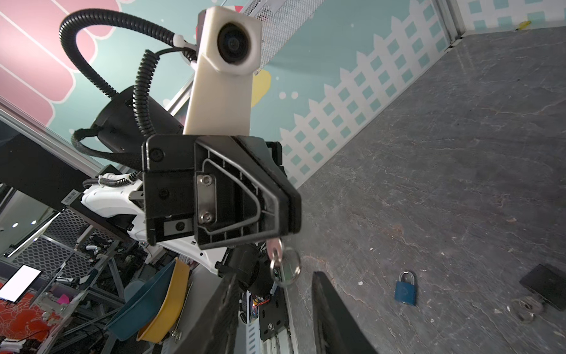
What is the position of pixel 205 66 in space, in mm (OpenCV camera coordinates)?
(-49, -65, 129)

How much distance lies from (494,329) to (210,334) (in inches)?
13.29

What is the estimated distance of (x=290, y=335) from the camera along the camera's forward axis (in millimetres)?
413

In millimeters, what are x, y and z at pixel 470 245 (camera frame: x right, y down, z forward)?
(259, 88, 307)

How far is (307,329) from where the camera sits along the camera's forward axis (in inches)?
15.61

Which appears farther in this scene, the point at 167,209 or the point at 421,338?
the point at 421,338

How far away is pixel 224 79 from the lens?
138 millimetres

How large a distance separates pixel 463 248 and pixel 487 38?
1.643 feet

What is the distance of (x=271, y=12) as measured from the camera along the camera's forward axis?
39.6cm

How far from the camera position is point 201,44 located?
0.406 feet

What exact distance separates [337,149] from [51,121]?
850mm

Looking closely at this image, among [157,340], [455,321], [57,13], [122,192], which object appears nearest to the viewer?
[455,321]

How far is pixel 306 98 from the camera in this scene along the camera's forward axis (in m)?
0.640

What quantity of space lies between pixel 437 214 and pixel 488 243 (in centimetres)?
7.1

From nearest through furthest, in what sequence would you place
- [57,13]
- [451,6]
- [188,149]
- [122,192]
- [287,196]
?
[287,196] < [188,149] < [122,192] < [57,13] < [451,6]

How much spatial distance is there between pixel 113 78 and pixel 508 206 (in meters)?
0.840

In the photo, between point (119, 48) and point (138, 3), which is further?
point (119, 48)

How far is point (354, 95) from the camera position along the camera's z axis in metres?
0.660

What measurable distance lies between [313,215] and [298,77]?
371 millimetres

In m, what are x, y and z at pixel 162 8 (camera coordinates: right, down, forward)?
(-0.295, -0.384, 0.488)

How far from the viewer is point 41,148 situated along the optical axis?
635 millimetres

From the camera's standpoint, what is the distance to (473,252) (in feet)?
0.987

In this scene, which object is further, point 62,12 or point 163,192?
point 62,12
